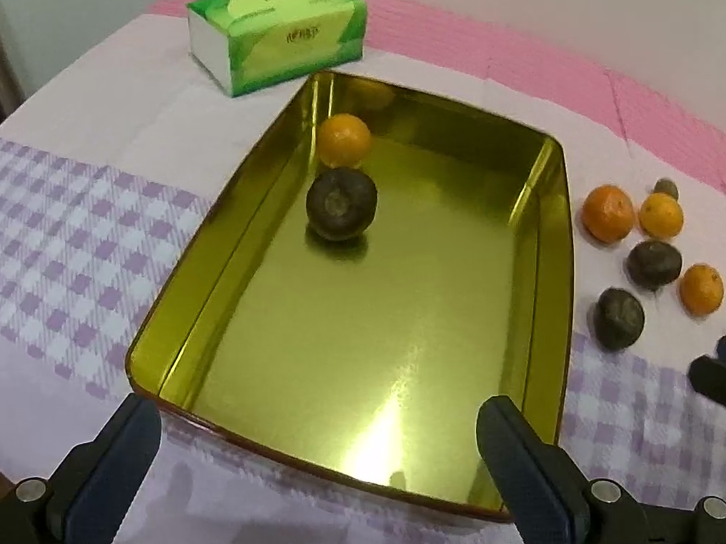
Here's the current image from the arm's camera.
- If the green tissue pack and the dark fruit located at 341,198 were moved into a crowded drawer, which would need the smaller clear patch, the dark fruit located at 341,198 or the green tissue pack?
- the dark fruit
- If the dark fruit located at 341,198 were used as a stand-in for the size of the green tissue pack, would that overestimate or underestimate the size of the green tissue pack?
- underestimate
